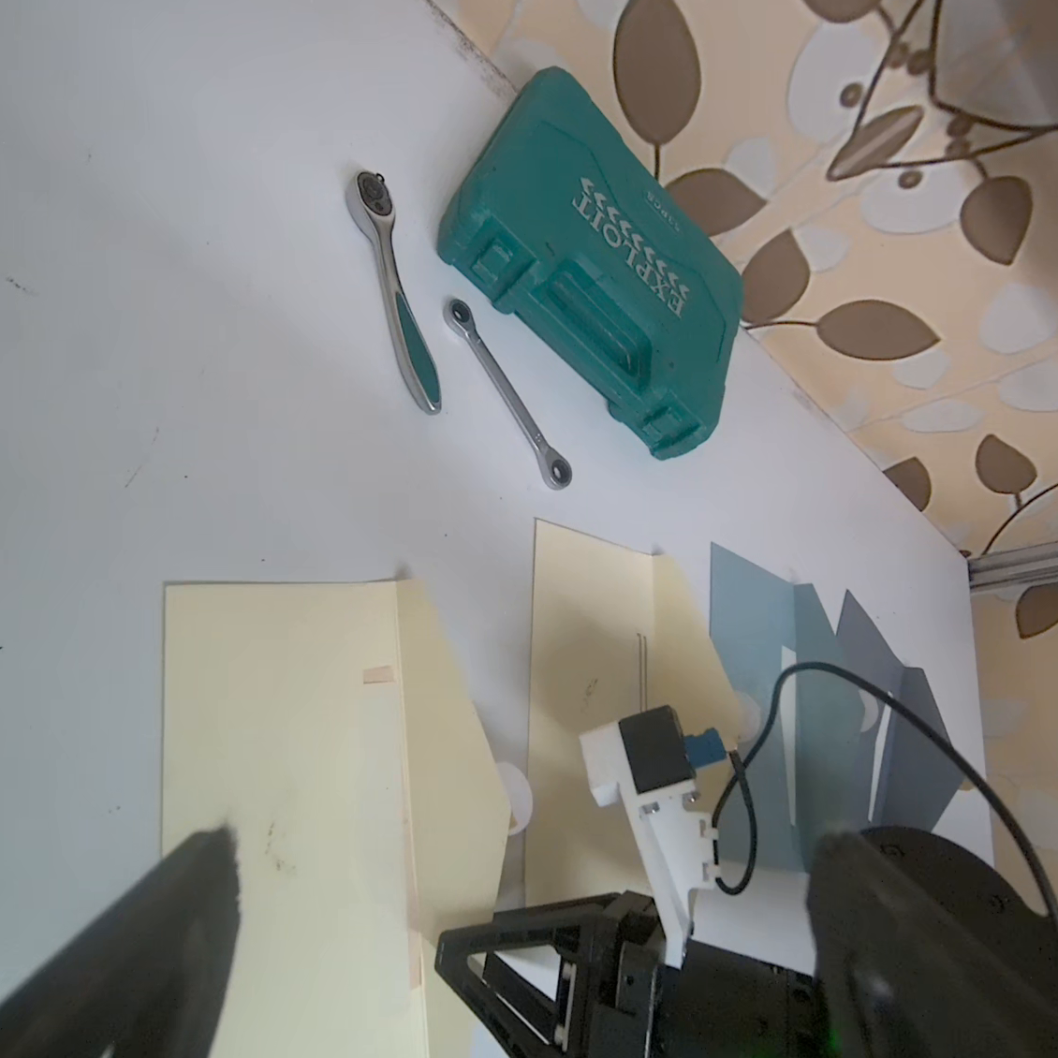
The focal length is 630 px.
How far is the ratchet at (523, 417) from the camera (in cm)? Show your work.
Real span ≈ 14.0 cm
Edge pixels: (451, 299), (565, 486)
Apparent span = √((565 − 451)² + (486 − 299)²) = 219 px
Distance from the camera = focal length × real span / apparent span = 630 × 14.0 / 219 = 40.3 cm
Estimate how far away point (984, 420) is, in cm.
69.3
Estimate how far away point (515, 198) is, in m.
0.402
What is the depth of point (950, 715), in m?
0.688
